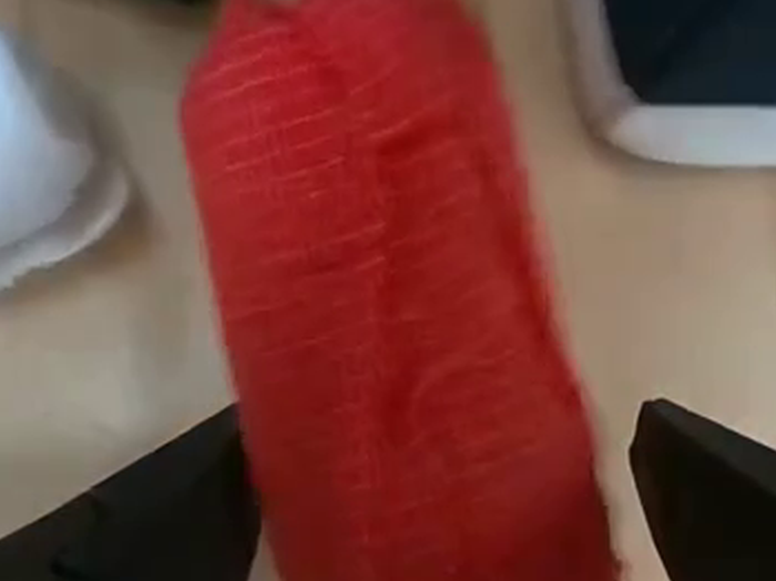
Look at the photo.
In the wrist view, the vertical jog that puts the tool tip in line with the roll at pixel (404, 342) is 2 cm up.
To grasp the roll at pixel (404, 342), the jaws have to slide left.
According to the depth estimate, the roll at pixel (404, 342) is 10 cm from the camera.
